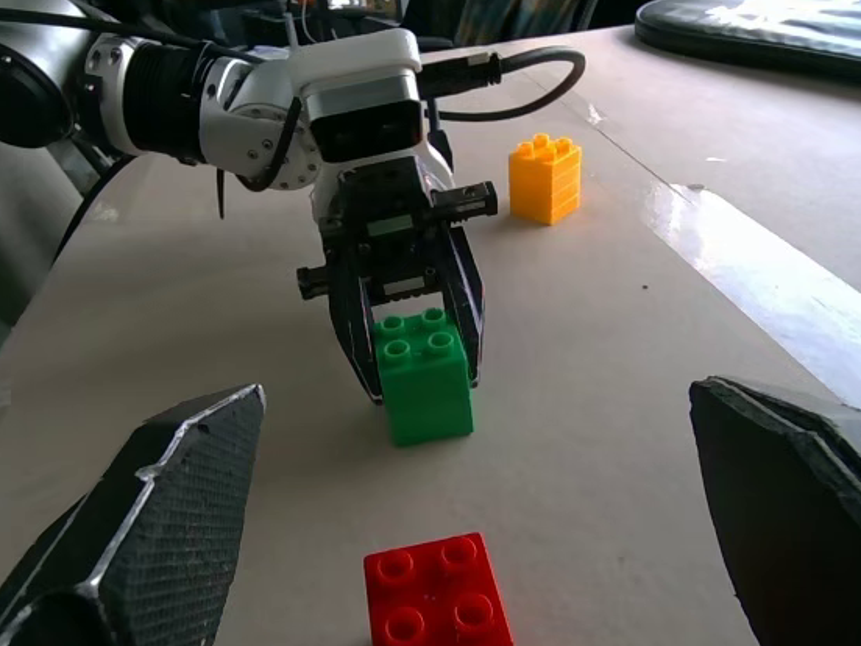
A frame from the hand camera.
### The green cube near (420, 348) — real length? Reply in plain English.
around 4.7 cm

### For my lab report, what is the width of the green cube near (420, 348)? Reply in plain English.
That'd be about 3.0 cm.

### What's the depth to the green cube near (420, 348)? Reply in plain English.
About 22.1 cm from the camera.

